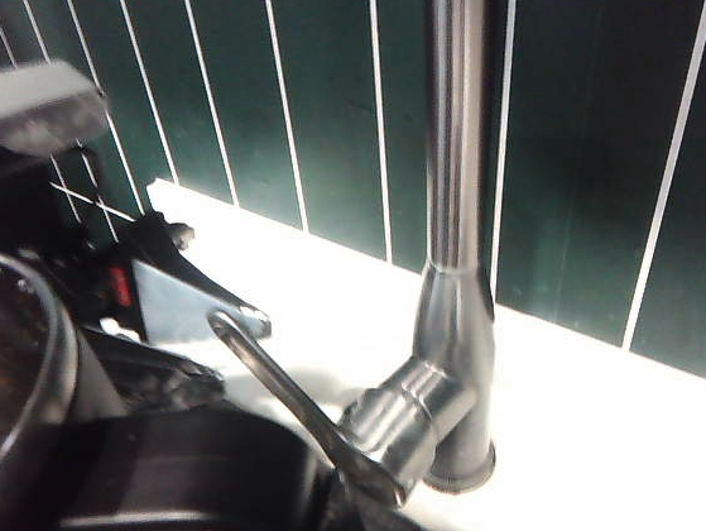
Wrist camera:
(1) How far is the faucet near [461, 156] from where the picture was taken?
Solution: 20.7cm.
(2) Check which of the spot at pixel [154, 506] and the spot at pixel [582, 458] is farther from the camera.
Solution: The spot at pixel [582, 458].
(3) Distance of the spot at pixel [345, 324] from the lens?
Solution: 41.8cm.
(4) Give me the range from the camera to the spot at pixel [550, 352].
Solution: 32.5cm.
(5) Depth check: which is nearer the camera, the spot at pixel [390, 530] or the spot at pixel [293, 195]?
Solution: The spot at pixel [390, 530].
